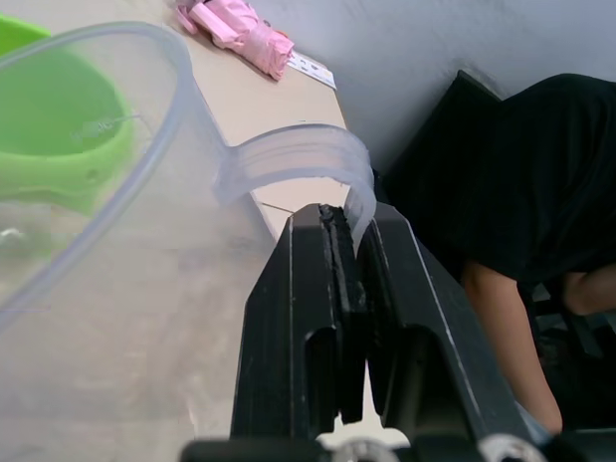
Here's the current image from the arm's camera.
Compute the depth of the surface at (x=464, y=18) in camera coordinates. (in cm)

78 centimetres.

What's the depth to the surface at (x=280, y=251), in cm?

7 centimetres.

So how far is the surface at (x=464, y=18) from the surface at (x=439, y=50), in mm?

72 millimetres.

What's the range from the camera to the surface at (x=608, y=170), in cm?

68 centimetres.

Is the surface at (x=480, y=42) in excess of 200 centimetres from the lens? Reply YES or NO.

NO.

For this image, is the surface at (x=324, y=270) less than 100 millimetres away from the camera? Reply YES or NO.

YES.

